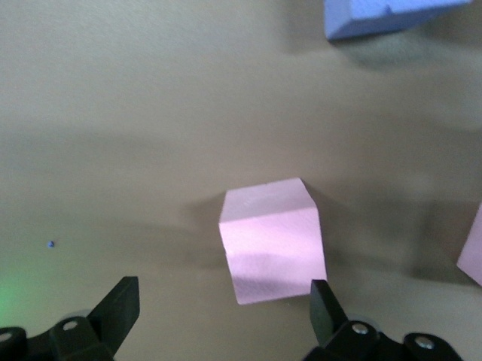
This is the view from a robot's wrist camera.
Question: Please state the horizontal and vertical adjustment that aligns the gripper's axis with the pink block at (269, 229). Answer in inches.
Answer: Right by 1.0 inches, up by 1.3 inches.

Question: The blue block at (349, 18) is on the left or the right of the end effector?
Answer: Right.

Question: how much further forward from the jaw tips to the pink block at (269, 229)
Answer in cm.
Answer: 1.3 centimetres.

